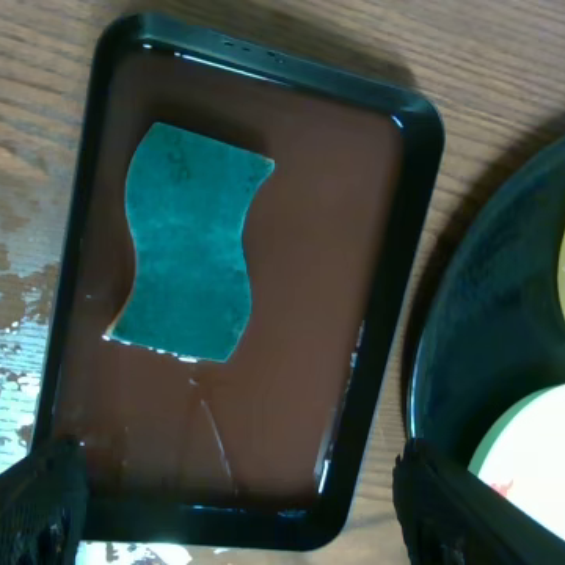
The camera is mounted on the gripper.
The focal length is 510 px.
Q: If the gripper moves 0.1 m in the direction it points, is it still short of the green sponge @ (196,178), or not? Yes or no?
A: Yes
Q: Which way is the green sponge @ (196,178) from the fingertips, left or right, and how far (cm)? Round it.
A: 2 left
